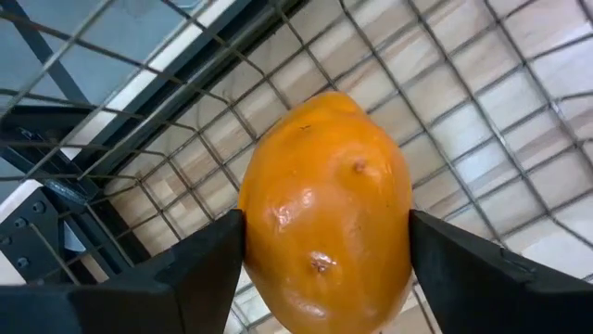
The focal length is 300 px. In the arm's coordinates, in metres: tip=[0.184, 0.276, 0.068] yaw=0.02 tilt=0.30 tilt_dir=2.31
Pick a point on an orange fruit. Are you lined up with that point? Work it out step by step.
Orange fruit: at (323, 213)
Going straight down, the gripper lands at: (326, 222)
Gap right in the image: about 0.002 m
Gap up in the image: about 0.009 m
Image right, in the arm's axes = (cos(yaw), sin(yaw)) = (cos(0.02), sin(0.02)) = (1.000, 0.020)
Image up, in the arm's axes = (-sin(yaw), cos(yaw)) = (-0.020, 1.000)
Move = gap right * image right + gap up * image up = 0.002 * (1.000, 0.020) + 0.009 * (-0.020, 1.000) = (0.002, 0.009) m
Goal = tip + move = (0.184, 0.276) + (0.002, 0.009) = (0.186, 0.285) m
Distance to move = sqrt(0.002^2 + 0.009^2) = 0.009 m
Lined up (within 0.02 m)? 0.009 < 0.02, so yes
